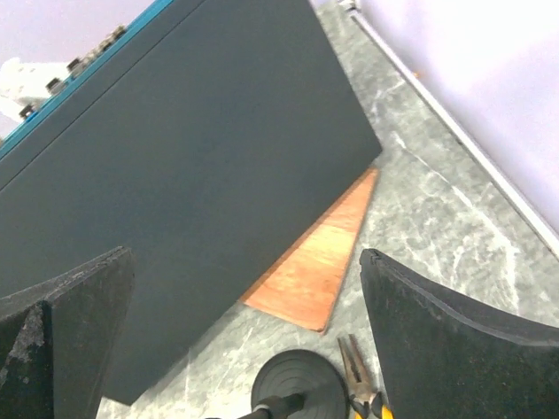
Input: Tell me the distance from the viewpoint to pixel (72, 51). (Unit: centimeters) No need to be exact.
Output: ~55 centimeters
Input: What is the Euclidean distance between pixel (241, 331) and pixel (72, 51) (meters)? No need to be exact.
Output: ~0.47 meters
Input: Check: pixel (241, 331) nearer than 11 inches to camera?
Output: No
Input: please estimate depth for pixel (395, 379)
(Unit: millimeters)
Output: ~111 millimeters
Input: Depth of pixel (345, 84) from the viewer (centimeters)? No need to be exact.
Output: ~42 centimeters
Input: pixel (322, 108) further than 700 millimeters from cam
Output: No
